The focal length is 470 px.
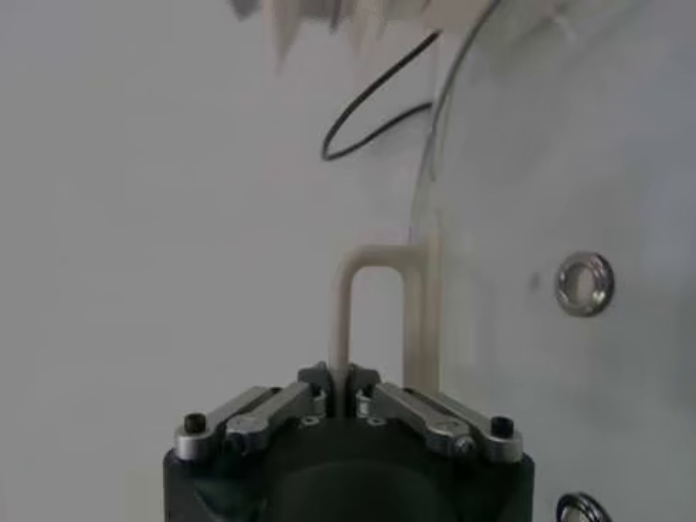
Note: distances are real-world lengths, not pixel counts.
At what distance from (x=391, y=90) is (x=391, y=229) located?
0.178 meters

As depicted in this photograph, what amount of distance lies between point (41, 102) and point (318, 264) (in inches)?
15.11

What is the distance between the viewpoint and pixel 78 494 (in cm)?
51.1

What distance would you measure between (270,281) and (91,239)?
217 mm

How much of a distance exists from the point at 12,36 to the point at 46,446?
1.597 ft

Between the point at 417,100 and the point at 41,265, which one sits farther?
the point at 417,100

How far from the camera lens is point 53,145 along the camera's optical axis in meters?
0.525

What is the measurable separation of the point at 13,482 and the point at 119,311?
0.751 ft

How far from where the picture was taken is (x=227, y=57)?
1.849 feet

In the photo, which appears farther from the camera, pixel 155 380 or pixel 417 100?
pixel 417 100

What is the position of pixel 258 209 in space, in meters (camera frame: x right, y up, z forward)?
(-0.110, 0.063, 0.561)

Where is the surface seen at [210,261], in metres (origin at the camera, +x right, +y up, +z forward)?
(-0.166, -0.001, 0.549)

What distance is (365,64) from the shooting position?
591 mm

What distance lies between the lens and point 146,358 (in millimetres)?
531

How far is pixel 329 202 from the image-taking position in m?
0.576

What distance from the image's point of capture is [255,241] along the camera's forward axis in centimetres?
55.9

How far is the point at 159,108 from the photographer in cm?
54.7

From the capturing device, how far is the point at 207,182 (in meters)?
0.553

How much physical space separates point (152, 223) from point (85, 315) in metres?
0.133

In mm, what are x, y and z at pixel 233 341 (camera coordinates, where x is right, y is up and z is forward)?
(-138, -96, 548)
